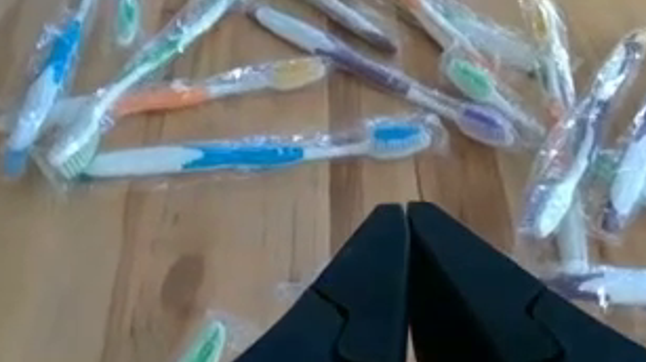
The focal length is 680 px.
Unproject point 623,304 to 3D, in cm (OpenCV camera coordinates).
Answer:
(12.7, 5.1, 28.7)

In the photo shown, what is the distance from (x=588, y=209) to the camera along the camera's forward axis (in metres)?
0.32

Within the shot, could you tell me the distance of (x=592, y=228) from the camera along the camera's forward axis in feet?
1.03

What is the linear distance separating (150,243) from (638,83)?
0.911ft

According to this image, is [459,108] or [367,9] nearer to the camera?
[459,108]

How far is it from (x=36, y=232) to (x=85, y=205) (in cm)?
2.4

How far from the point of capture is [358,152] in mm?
347

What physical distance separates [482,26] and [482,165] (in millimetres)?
104

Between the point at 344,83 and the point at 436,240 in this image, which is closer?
the point at 436,240

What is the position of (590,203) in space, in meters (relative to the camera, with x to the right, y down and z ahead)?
(0.126, 0.010, 0.319)

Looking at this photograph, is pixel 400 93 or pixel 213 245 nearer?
pixel 213 245

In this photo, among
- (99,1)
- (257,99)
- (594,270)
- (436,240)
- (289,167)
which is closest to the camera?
(436,240)

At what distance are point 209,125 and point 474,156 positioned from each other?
13.8 cm

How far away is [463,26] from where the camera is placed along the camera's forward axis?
0.40 metres

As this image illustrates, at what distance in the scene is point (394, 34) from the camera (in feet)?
1.33

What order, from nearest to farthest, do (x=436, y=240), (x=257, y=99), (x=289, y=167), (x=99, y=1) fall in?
(x=436, y=240), (x=289, y=167), (x=257, y=99), (x=99, y=1)

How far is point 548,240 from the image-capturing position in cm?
30.7

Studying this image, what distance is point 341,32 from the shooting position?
0.41 m

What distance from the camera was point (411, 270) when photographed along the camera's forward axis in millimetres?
86

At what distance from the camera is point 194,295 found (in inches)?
11.78

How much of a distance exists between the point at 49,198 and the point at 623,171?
0.27m

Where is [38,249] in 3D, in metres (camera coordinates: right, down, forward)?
(-0.125, 0.029, 0.312)
